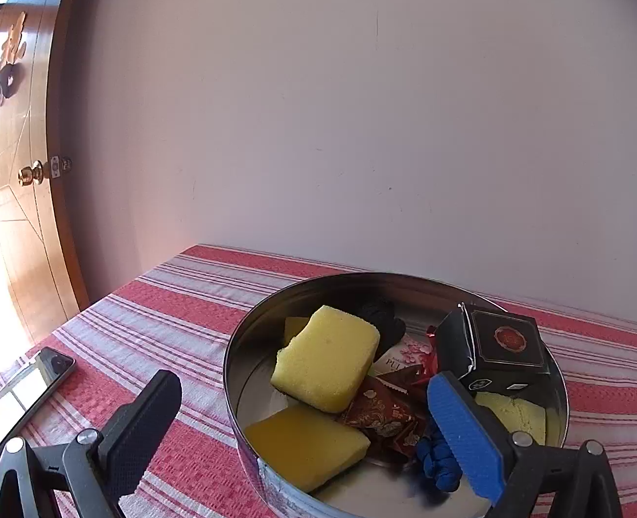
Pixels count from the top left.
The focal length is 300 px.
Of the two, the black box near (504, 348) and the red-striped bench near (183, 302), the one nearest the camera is the black box.
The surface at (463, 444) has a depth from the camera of 71 mm.
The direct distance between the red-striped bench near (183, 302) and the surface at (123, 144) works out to 393 mm.
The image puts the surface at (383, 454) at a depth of 159 mm.
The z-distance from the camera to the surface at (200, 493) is 132 mm.
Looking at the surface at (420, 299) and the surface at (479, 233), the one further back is the surface at (479, 233).
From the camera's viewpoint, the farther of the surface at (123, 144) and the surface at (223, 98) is the surface at (123, 144).
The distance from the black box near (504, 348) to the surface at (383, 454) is 99 mm.
